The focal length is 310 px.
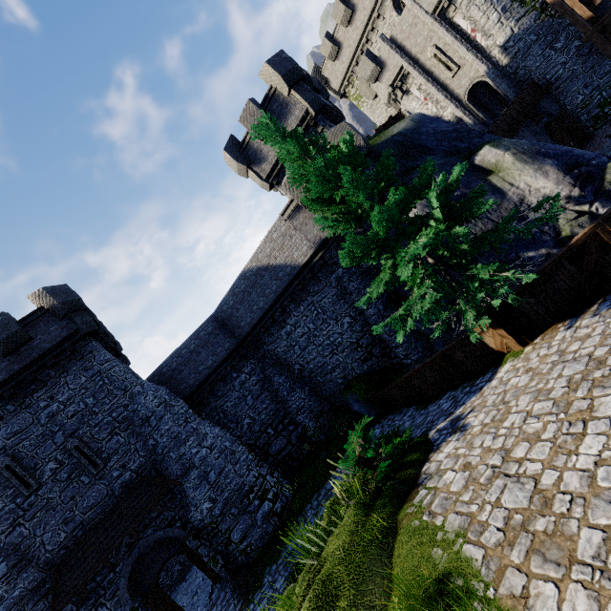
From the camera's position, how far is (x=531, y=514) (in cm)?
386

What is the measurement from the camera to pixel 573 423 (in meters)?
4.53

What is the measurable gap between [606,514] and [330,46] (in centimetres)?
3864

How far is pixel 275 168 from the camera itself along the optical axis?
19.1m

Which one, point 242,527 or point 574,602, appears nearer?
point 574,602

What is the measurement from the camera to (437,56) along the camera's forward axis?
2305cm

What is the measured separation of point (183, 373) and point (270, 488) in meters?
8.37

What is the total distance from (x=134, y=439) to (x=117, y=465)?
1.26 metres

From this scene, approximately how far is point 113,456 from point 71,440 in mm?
2072

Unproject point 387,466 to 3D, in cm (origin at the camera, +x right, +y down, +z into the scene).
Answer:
(186, 367, 697)

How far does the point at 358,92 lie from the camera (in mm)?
32188

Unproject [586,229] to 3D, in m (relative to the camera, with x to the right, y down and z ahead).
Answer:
(6.60, -1.78, 7.18)

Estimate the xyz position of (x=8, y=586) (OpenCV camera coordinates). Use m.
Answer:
(-11.89, 11.24, 12.21)

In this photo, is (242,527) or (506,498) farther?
(242,527)

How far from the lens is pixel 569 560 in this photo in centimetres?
317

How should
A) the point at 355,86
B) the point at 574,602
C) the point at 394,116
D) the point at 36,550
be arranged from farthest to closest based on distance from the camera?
the point at 355,86 → the point at 394,116 → the point at 36,550 → the point at 574,602

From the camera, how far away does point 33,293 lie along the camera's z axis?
52.6 feet

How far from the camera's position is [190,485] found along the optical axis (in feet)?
49.3

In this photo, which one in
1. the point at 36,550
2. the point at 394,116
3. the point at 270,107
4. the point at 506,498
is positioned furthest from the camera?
the point at 394,116

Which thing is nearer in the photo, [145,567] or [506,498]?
[506,498]

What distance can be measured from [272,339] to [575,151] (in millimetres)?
16634

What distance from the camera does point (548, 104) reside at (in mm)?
20047

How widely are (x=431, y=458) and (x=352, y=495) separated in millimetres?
1876
